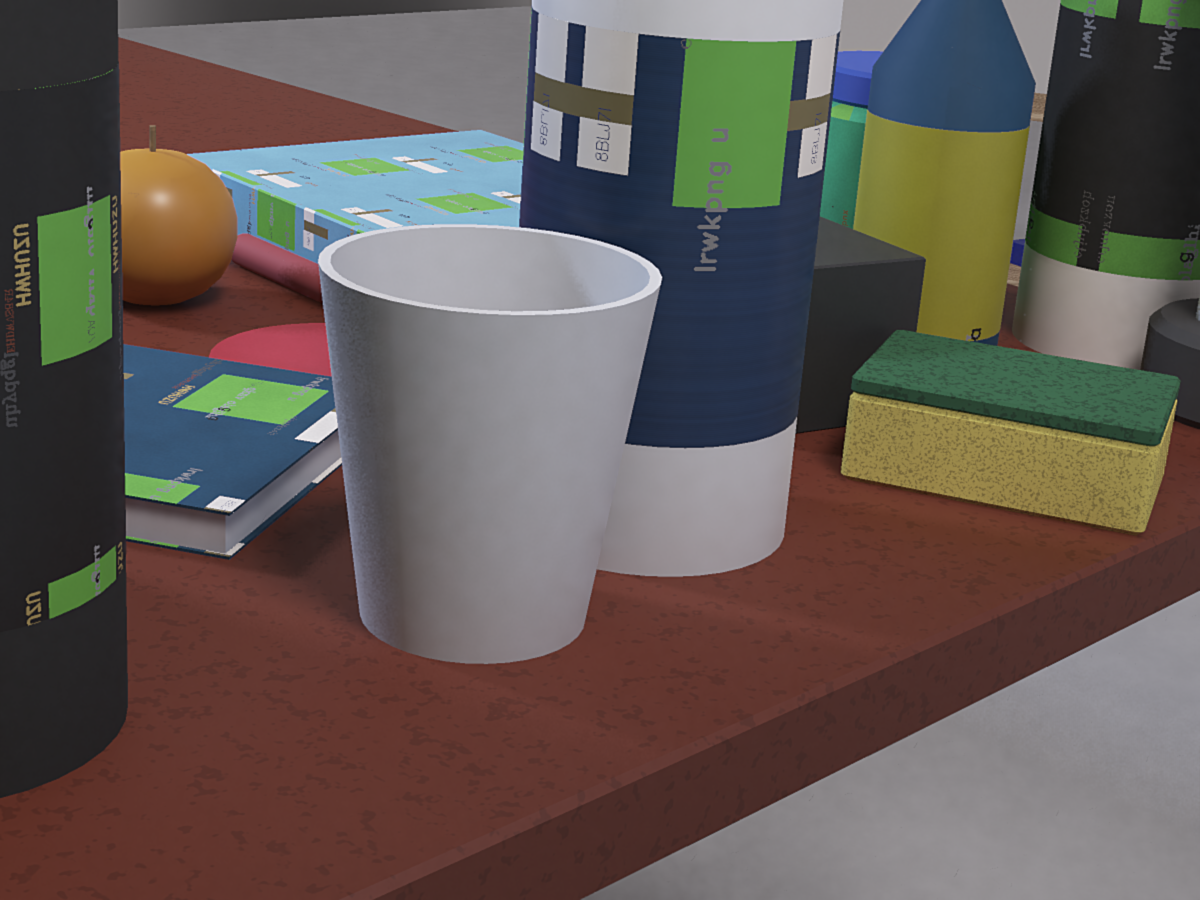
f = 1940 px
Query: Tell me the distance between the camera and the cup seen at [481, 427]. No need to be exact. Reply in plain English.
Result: The depth is 19 inches.
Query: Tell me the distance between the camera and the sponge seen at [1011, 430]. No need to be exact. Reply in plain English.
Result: The depth is 25 inches.
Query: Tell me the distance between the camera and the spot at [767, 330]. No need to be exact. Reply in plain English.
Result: The depth is 22 inches.
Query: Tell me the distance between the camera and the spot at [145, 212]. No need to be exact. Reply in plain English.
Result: The depth is 29 inches.
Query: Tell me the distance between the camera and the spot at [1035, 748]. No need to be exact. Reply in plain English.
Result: The depth is 74 inches.
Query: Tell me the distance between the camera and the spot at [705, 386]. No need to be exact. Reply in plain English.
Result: The depth is 22 inches.
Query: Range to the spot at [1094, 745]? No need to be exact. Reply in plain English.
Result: Roughly 75 inches.
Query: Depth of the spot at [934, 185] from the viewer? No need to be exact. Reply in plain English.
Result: 29 inches from the camera.
